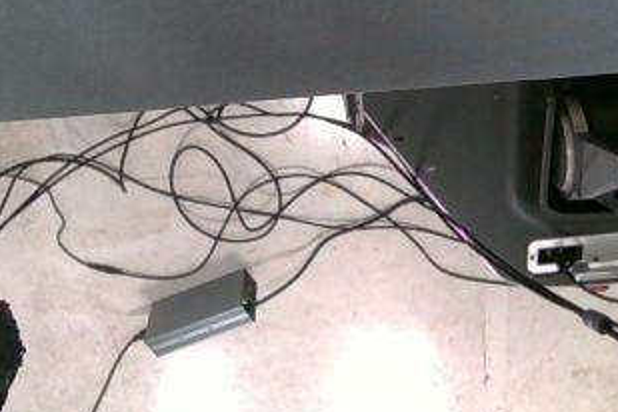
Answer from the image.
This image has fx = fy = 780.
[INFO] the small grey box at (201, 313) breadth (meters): 0.103
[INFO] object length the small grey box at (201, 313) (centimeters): 24.0
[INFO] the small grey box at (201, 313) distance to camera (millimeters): 1491
